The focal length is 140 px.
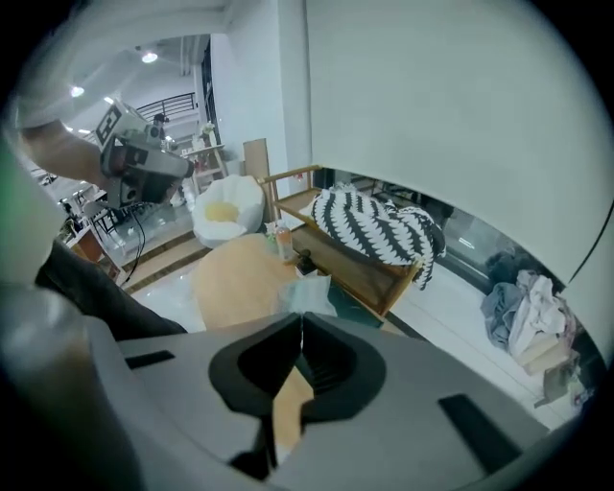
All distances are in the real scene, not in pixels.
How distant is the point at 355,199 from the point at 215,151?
205.8 centimetres

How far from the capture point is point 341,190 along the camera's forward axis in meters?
0.612

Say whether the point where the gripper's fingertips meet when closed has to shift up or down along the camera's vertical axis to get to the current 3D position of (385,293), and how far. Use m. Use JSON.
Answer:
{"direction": "down", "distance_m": 0.156}

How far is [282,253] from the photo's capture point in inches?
24.76

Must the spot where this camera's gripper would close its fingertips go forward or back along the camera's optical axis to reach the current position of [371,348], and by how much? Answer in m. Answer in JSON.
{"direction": "back", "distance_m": 0.050}

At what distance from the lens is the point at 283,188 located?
119.4 cm

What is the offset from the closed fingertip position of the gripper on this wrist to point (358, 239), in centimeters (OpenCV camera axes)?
(15.5, -6.3, 26.9)

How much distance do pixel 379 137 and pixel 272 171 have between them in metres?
0.935

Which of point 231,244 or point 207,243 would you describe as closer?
point 231,244

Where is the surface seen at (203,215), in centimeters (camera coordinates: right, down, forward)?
(-112.6, -31.5, 144.4)

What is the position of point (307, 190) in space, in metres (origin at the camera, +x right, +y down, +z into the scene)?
(0.024, -0.317, 0.843)

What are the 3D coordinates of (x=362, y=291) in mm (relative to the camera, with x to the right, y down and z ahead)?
(243, 199, 560)

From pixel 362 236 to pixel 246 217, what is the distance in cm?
129.8

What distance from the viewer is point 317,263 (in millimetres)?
712

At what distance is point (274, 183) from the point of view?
0.696 meters

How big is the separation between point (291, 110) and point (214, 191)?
1282 millimetres

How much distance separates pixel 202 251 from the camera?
1420 mm

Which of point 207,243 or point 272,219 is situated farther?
point 272,219

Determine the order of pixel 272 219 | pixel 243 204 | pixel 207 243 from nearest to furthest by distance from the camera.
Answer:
pixel 207 243 < pixel 243 204 < pixel 272 219

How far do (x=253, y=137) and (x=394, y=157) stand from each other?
53.65 inches

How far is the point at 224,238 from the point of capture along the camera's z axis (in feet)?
4.224

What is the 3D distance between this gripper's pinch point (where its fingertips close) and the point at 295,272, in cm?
54.3

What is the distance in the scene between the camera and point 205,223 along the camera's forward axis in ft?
4.489

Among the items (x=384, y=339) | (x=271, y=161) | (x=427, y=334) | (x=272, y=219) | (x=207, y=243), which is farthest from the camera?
(x=272, y=219)

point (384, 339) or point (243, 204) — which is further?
point (243, 204)

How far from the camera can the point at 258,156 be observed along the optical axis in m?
1.335

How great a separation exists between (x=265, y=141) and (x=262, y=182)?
2.663ft
